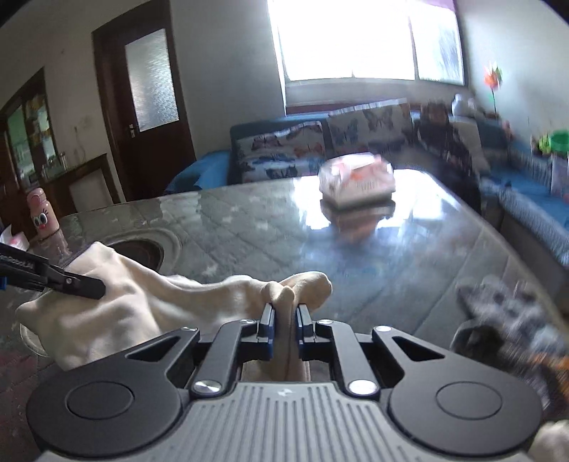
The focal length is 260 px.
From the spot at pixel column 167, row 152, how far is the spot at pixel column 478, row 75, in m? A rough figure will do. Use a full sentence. The estimated distance from the spot at pixel column 478, row 75 to the spot at pixel column 167, row 152 is 3.3 m.
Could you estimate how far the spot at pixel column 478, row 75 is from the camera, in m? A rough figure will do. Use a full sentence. The range from the camera to the spot at pixel column 478, row 75 is 1.7 m.
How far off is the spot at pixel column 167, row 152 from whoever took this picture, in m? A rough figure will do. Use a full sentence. The image puts the spot at pixel column 167, row 152 at a depth of 2.2 m.
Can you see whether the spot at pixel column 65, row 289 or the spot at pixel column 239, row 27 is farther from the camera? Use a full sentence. Of the spot at pixel column 65, row 289 and the spot at pixel column 239, row 27, the one with the larger depth is the spot at pixel column 239, row 27.
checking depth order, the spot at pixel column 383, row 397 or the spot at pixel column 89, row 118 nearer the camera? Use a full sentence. Depth-wise, of the spot at pixel column 383, row 397 and the spot at pixel column 89, row 118, the nearer is the spot at pixel column 383, row 397.
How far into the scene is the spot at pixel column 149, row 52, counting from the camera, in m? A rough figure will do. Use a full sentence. Along the camera's viewing axis, the spot at pixel column 149, row 52 is 1.8 m out.
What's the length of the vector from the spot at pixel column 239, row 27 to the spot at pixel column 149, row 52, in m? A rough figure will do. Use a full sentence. The direct distance between the spot at pixel column 239, row 27 and the spot at pixel column 149, row 52 works out to 1.0 m.
